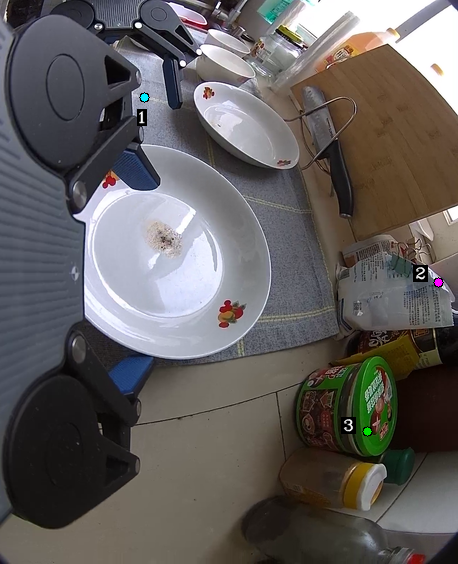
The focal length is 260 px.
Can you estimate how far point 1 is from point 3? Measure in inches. 17.3 inches.
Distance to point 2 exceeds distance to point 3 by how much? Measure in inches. 1.9 inches.
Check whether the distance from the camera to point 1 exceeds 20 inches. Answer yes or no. No.
